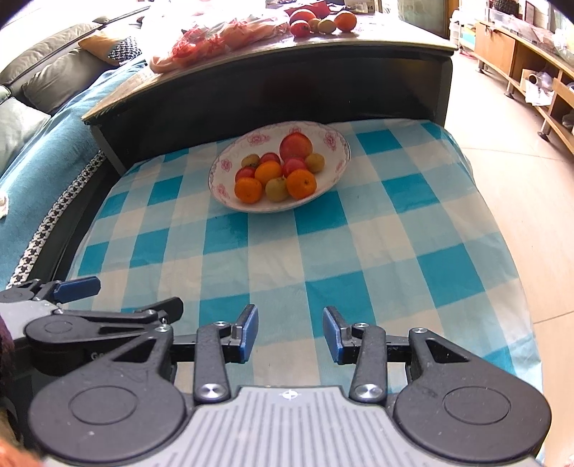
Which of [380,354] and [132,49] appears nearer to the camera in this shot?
[380,354]

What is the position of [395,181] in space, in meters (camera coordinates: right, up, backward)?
(0.129, 0.083, -0.298)

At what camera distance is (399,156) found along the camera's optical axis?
1.052 ft

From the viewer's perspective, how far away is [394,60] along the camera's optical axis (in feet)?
0.934

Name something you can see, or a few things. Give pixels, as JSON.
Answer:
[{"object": "fruit bowl", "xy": [335, 169]}]

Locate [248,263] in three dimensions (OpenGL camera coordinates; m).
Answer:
(-0.043, -0.014, -0.279)

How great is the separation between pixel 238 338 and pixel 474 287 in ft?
0.718

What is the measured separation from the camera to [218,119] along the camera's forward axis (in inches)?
15.30

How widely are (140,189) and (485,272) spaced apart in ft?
1.623

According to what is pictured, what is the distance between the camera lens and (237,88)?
34.2 centimetres

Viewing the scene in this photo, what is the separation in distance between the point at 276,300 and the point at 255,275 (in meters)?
0.036

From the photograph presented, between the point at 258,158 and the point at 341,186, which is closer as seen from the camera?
the point at 341,186

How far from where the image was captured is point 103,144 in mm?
409

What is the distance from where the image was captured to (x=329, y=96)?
1.148ft

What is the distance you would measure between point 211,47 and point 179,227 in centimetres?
27.1

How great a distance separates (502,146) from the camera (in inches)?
27.14

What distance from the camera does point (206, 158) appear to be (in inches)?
16.12

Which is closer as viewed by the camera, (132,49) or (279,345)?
(279,345)
